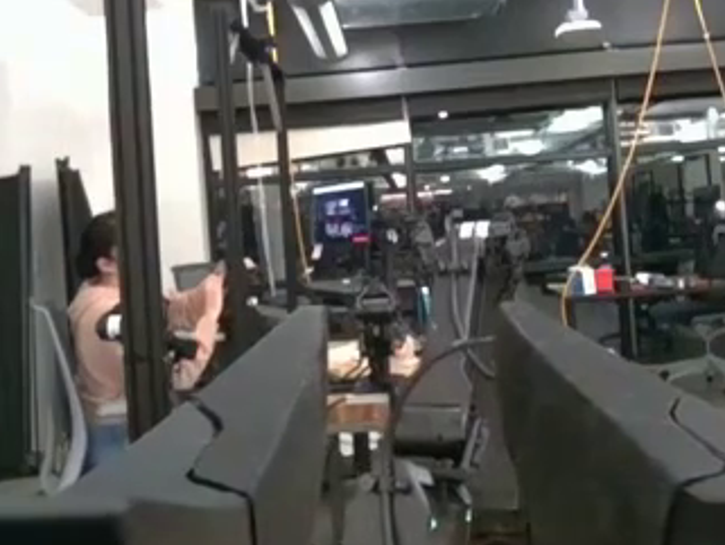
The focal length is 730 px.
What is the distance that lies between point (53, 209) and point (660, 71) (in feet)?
12.077

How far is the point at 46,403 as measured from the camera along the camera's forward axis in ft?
11.731

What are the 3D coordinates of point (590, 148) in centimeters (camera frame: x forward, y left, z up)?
(464.2, -145.5, 79.8)

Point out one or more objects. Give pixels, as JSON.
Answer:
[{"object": "person", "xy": [100, 338]}]

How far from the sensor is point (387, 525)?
0.511m

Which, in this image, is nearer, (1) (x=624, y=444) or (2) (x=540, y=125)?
(1) (x=624, y=444)

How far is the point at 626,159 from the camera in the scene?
4584 millimetres

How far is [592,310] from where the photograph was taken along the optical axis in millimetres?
3950

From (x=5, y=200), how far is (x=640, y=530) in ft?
12.701

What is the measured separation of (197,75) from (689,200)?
317.2 cm

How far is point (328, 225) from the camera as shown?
3538mm

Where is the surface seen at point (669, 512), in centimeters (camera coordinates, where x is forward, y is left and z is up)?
(6.3, -2.6, -2.0)

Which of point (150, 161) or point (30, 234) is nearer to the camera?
point (150, 161)

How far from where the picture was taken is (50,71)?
3.716m

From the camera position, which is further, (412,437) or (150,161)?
(150,161)

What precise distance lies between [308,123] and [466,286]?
4.475 m

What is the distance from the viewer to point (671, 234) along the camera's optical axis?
4418 millimetres

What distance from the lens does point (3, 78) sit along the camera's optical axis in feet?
11.534
